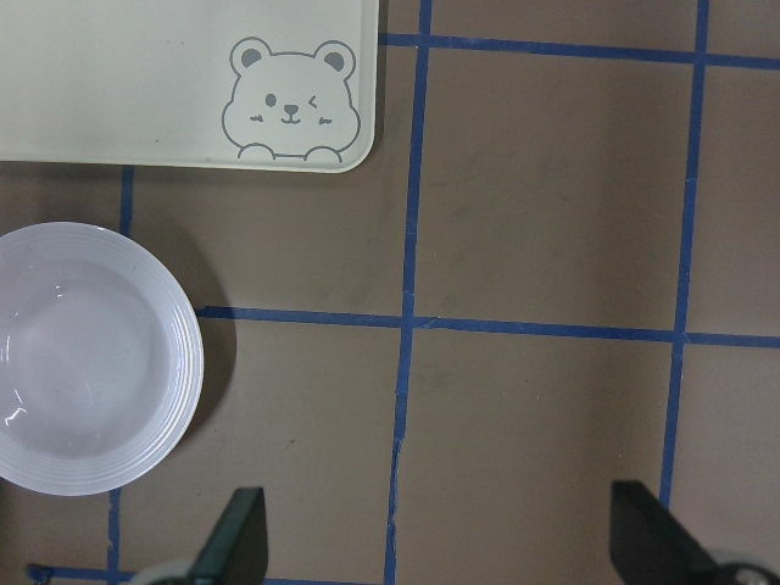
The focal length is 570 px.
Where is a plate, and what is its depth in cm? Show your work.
Location: (101, 346)
Edge pixels: (101, 228), (101, 491)
Size in the image = 491 - 228 = 263 px
Actual size ≈ 21.7 cm
Distance from the camera = focal length × actual size / size in the image = 570 × 21.7 / 263 = 47.0 cm
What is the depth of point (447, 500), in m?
0.500
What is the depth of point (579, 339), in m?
0.493
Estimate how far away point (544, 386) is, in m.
0.495
